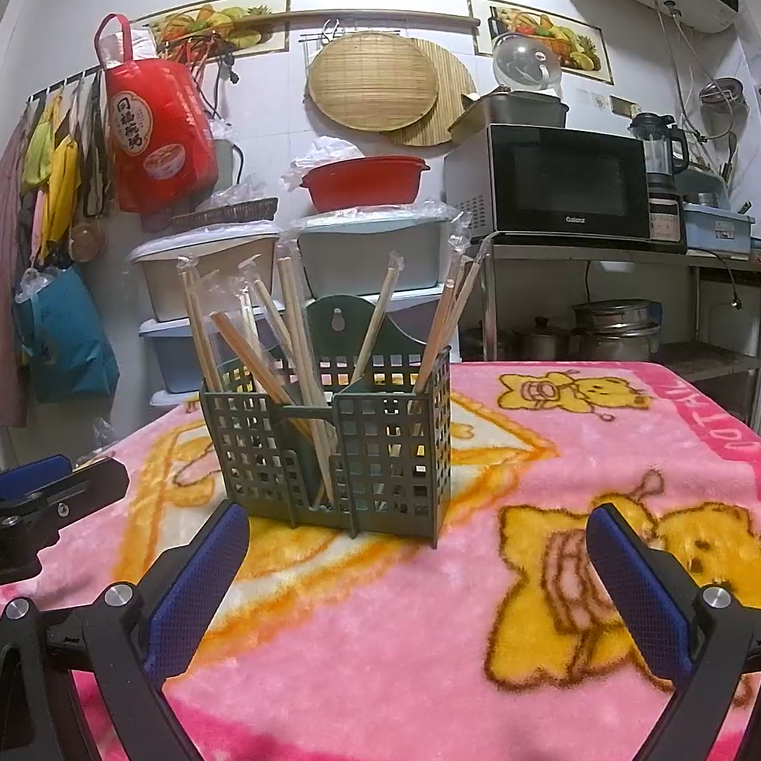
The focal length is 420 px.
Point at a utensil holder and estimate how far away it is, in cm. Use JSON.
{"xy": [393, 459], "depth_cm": 26.2}
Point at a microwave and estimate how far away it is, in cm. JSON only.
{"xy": [544, 185], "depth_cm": 81.7}
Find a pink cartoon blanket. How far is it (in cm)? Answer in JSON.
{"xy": [374, 680], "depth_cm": 16.6}
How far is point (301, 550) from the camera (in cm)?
26.9
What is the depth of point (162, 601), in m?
0.064
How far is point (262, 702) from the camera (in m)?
0.149
